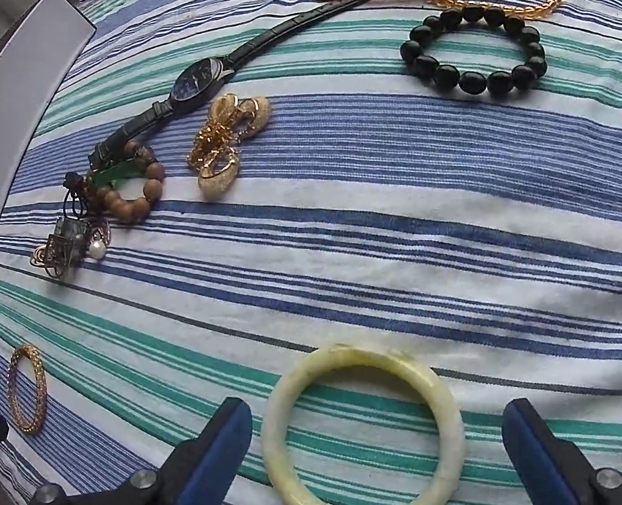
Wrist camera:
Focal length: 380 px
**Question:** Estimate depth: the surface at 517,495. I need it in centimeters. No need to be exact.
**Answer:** Estimated at 9 cm.

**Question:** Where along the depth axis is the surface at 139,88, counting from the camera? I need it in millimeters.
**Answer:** 239 mm, roughly.

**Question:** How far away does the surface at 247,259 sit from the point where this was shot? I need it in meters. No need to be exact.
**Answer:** Estimated at 0.16 m.

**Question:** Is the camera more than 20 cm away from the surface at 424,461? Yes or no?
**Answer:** no

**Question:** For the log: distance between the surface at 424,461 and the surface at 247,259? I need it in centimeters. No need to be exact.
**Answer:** They're about 10 cm apart.

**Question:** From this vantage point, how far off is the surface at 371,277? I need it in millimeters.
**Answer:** It's roughly 134 mm from the lens.

